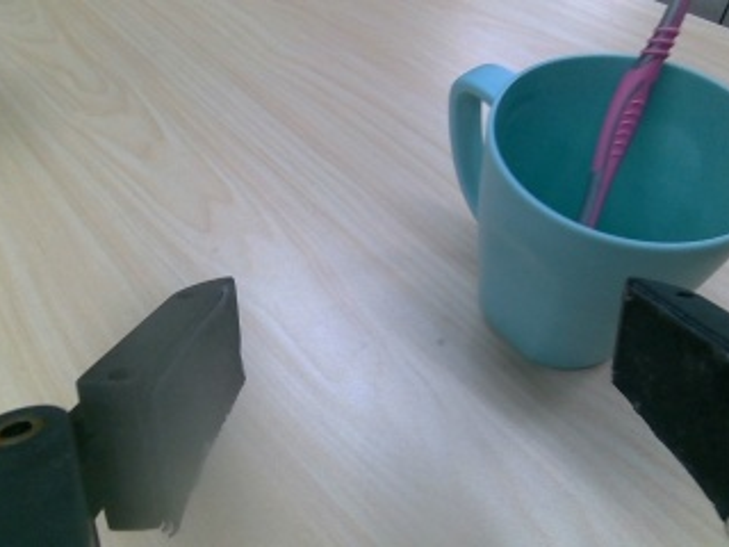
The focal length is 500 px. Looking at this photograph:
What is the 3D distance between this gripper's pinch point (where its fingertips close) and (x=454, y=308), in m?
0.125

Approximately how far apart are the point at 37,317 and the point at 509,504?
239mm

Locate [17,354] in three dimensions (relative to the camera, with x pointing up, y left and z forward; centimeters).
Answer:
(-3.9, 16.6, 24.2)

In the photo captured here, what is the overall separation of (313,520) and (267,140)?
0.221m

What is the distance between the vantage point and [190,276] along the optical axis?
257 mm

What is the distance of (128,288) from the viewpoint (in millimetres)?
257

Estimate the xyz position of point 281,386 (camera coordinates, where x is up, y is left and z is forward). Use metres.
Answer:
(-0.050, 0.036, 0.219)

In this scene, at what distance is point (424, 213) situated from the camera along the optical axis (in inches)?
10.54

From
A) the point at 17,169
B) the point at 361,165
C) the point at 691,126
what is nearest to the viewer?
the point at 691,126

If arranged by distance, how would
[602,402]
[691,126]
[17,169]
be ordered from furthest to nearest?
[17,169] → [602,402] → [691,126]

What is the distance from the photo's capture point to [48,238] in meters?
0.284

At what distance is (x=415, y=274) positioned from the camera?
9.68 inches

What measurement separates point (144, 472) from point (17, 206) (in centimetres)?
29.9

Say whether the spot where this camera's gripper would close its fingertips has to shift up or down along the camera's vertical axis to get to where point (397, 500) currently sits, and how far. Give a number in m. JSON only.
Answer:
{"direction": "down", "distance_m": 0.079}

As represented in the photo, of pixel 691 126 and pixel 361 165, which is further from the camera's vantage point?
pixel 361 165

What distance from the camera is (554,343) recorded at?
189mm

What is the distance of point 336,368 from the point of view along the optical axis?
22.2 cm

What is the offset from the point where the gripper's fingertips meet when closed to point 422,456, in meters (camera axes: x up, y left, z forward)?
(-0.065, -0.010, 0.085)

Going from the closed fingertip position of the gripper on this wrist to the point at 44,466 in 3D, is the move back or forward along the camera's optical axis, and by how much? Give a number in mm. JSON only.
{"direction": "back", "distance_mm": 55}

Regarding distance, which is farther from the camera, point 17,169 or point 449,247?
point 17,169

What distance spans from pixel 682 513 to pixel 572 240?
0.406 feet

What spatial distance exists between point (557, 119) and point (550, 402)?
115mm

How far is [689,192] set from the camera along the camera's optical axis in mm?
178

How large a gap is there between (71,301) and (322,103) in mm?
190

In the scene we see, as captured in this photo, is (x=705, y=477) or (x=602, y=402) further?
(x=602, y=402)

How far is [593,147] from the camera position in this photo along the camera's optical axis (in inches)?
7.70

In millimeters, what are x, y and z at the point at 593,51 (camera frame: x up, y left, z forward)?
(155, -160, 337)
